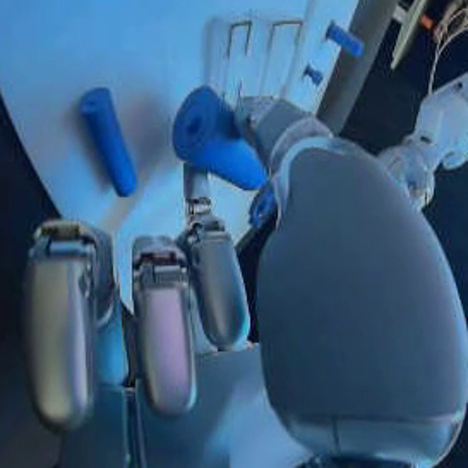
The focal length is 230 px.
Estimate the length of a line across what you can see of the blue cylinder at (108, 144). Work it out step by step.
Real size ~ 4.8 cm
Edges: (91, 91), (125, 195)
Apparent size = sqrt((125 - 91)**2 + (195 - 91)**2) = 109 px
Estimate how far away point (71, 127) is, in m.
0.08
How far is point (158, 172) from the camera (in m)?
0.15
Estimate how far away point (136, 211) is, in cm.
15.4
